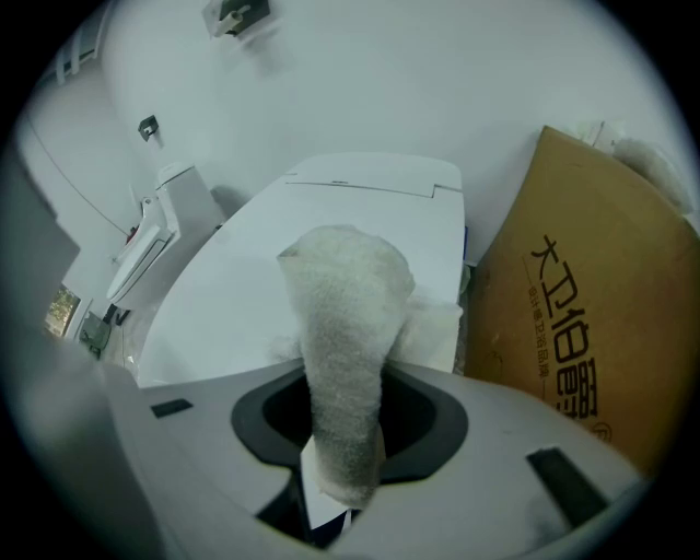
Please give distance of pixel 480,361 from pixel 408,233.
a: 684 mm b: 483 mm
b
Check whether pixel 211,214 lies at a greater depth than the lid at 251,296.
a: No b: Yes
b
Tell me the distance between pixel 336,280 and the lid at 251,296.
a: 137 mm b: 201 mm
a
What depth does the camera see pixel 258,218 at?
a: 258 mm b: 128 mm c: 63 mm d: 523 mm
a
